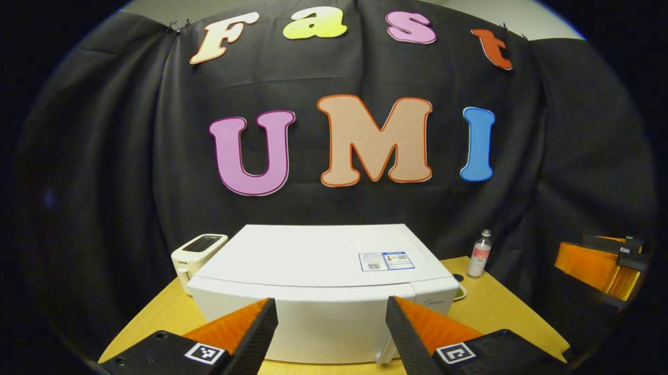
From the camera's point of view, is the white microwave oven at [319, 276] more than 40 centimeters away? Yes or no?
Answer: No.
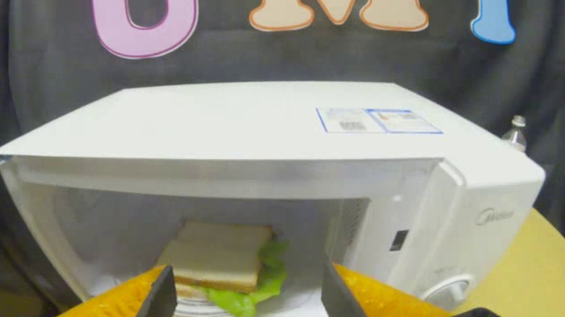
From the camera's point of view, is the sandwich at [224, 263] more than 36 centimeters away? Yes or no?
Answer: No.
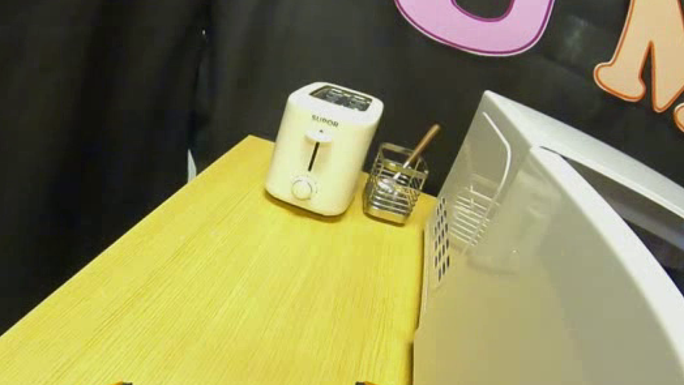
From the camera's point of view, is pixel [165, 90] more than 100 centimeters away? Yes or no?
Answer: No.
